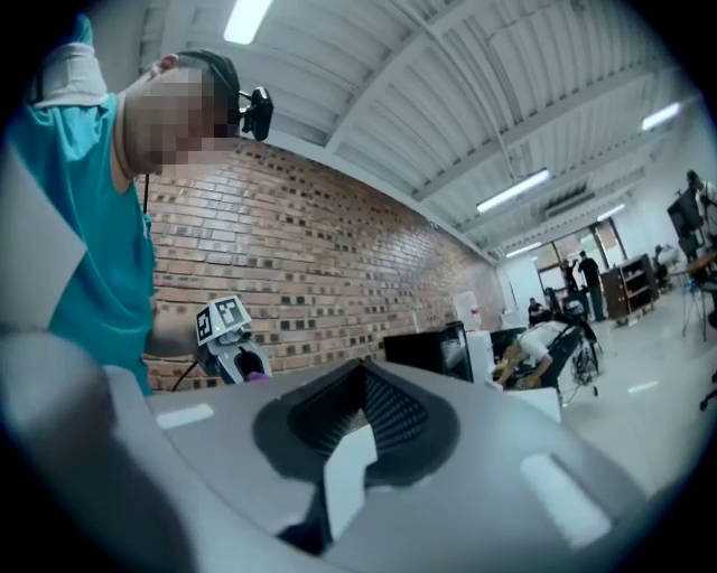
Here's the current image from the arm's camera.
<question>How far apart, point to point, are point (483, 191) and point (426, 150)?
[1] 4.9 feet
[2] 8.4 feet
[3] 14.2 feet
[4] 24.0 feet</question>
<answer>[1]</answer>
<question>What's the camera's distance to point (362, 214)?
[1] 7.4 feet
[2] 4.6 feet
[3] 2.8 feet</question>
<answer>[2]</answer>
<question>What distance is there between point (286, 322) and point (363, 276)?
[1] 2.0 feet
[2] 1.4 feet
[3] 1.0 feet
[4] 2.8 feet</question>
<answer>[1]</answer>
